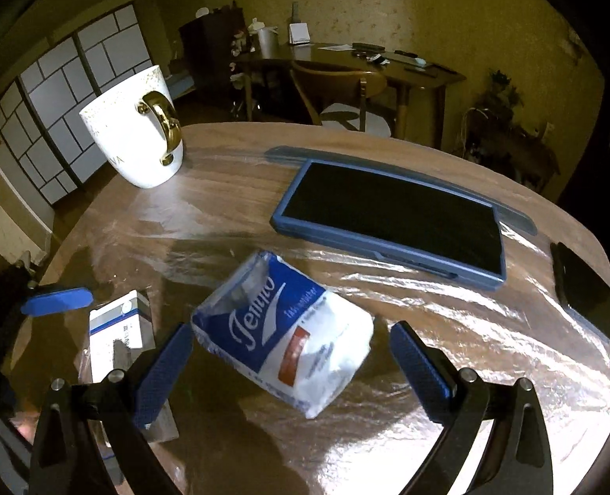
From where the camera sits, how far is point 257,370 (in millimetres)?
90

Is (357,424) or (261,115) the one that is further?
(261,115)

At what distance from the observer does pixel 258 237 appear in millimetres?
167

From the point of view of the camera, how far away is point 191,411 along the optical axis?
102 millimetres

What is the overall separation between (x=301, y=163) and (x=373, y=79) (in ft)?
2.55

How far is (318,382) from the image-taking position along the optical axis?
0.09 m

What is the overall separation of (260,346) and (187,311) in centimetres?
7.2

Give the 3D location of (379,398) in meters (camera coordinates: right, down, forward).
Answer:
(0.039, 0.076, 0.103)

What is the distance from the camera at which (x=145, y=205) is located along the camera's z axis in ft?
0.67

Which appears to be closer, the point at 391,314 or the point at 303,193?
the point at 391,314

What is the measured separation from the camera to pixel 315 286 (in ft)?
0.37

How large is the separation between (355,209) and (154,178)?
204 millimetres

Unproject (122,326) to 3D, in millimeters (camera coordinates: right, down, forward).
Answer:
(-114, 48, 114)

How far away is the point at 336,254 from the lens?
15.4 centimetres

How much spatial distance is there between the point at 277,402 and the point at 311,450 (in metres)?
0.03

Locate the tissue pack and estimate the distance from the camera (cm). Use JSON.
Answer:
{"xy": [283, 338], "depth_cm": 9.6}

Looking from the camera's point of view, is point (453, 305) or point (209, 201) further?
point (209, 201)

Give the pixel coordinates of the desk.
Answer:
(444, 345)

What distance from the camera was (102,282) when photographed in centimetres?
15.5
